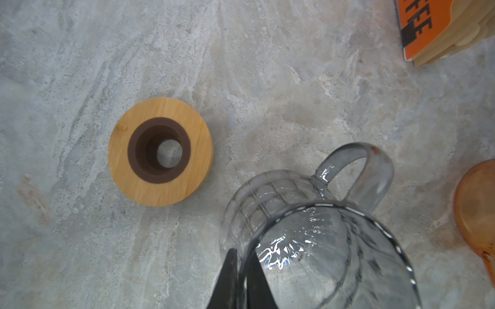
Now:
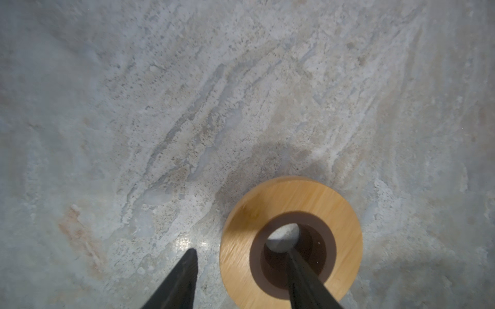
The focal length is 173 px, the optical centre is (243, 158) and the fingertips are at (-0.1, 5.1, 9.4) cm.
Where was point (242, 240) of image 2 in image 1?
[120, 148]
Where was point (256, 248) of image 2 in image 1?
[130, 150]
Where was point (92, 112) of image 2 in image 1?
[33, 112]
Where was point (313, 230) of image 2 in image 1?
[170, 129]
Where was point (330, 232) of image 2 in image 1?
[179, 125]
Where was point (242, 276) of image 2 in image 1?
[127, 173]
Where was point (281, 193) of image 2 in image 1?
[139, 110]
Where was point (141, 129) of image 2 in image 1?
[63, 113]
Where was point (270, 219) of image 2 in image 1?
[135, 128]
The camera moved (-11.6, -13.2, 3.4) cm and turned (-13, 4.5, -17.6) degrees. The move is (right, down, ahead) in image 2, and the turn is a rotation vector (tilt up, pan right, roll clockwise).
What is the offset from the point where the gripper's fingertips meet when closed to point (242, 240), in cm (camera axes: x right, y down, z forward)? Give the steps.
Match in image 1: (120, 148)
Lens distortion: small
Corrected for the turn = (120, 148) rotated by (13, -4.5, 17.6) degrees = (105, 61)
Parallax in y = 61 - 240 = -179 px
Pixels from centre = 61 - 158 = -97 px
Depth = (focal length * move down - pixels from centre * move ahead) / parallax = (173 * (-13.2) - (-97) * 3.4) / (-179) = (-2283.6 - (-329.8)) / (-179) = -1953.8 / (-179) = 10.9 cm
Right of the camera: about -0.1 cm
Down from the camera: about 4.8 cm
Offset = (right, down, depth) - fingertips = (-0.1, 4.8, 10.9) - (-0.1, 5.1, 9.4) = (0.0, -0.3, 1.5) cm
Between the fingers? maybe
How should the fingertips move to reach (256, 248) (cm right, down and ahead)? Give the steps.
Match in image 1: (130, 150)
Lens distortion: small
Corrected for the turn = (130, 150) rotated by (13, -4.5, 17.6) degrees = (117, 67)
Parallax in y = 67 - 248 = -181 px
Pixels from centre = 67 - 158 = -91 px
Depth = (focal length * move down - pixels from centre * move ahead) / parallax = (173 * (-13.2) - (-91) * 3.4) / (-181) = (-2283.6 - (-309.4)) / (-181) = -1974.2 / (-181) = 10.9 cm
Right of the camera: about 0.8 cm
Down from the camera: about 5.3 cm
Offset = (right, down, depth) - fingertips = (0.8, 5.3, 10.9) - (-0.1, 5.1, 9.4) = (0.9, 0.2, 1.5) cm
Between the fingers? maybe
